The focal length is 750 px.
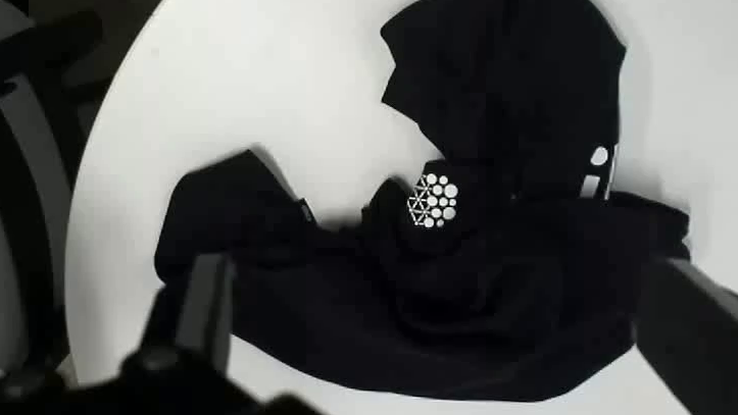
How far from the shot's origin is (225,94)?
0.543m

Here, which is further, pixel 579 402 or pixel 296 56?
pixel 579 402

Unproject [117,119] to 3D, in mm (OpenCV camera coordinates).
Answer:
(-192, -67, 557)

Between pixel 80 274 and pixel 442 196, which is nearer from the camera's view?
pixel 442 196

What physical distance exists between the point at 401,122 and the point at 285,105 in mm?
85

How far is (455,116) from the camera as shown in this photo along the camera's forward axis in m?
0.514

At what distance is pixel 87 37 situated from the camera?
2.924 feet

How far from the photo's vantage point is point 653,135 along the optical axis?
539 millimetres

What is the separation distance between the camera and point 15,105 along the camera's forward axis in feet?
2.701

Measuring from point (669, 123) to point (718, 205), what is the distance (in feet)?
0.236

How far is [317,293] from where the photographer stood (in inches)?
22.11

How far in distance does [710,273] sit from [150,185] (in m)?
0.425

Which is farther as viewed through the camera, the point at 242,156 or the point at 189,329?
the point at 242,156

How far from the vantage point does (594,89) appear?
0.505 m

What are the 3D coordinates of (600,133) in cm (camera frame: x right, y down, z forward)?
(15.2, -5.0, 51.6)

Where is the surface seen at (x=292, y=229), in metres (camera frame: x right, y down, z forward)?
(-0.058, 0.017, 0.556)

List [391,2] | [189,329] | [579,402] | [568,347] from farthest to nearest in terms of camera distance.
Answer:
[579,402] → [568,347] → [391,2] → [189,329]

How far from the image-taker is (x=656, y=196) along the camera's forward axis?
1.830ft

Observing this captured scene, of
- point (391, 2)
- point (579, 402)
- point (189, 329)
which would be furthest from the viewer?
point (579, 402)

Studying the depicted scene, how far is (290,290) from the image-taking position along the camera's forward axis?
560mm

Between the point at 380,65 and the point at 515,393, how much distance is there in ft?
0.927

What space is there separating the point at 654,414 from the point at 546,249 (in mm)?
201

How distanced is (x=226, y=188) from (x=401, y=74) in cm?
15.6
